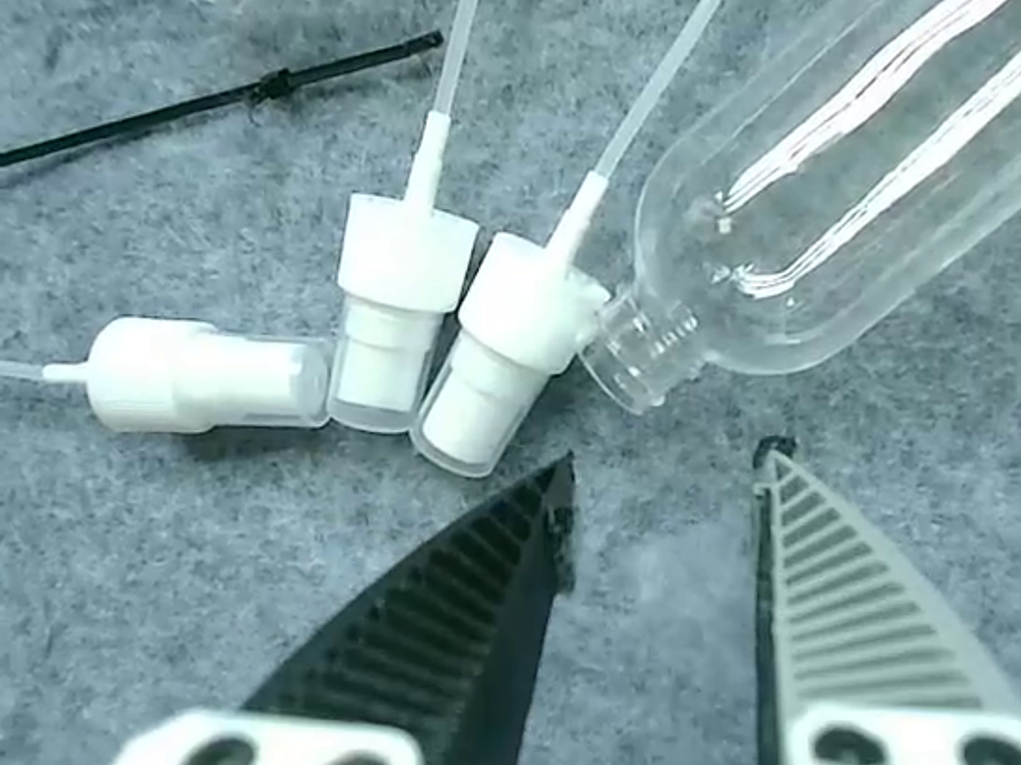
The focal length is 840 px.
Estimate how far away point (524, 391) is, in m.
0.148
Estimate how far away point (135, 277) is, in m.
0.176
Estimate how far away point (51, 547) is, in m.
0.187
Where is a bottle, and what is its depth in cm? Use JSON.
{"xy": [982, 57], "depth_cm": 14.2}
